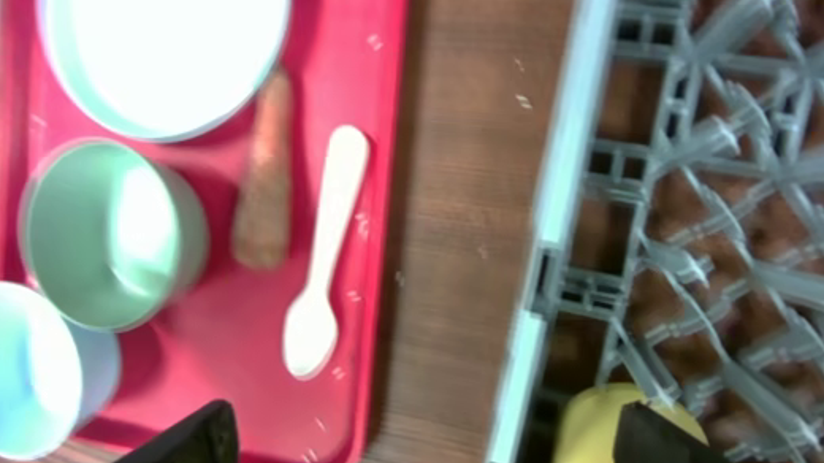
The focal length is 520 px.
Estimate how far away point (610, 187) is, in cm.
27.8
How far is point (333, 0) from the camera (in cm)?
32.2
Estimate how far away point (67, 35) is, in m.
0.352
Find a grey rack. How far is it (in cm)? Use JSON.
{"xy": [629, 24], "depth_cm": 27.3}
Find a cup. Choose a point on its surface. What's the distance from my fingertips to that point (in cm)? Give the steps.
Where the fingertips would meet: pixel (424, 427), depth ~ 9.5 cm
Cup: pixel (116, 232), depth ~ 36.6 cm
Forward = object depth - fingertip depth = 36.6 - 9.5 = 27.1 cm
Right of the fingertips ~ -22.2 cm
Down from the fingertips ~ -3.9 cm
Straight-line distance = sqrt(forward**2 + right**2 + down**2) = sqrt(27.1**2 + (-22.2)**2 + (-3.9)**2) = 35.2 cm
